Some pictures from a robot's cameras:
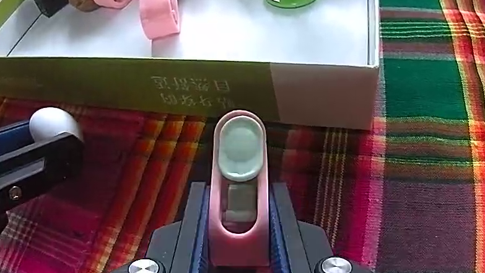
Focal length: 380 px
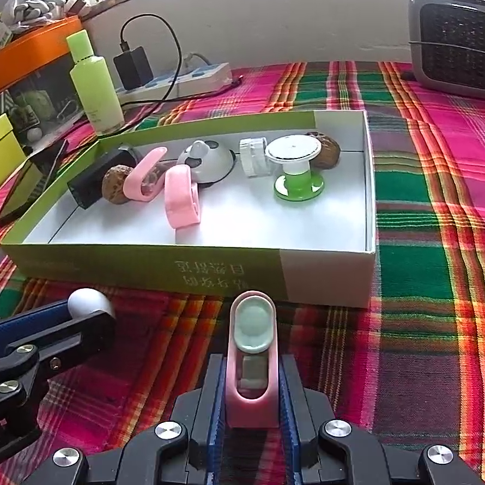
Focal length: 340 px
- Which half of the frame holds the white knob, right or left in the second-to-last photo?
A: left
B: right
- A
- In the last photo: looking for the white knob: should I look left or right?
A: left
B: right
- A
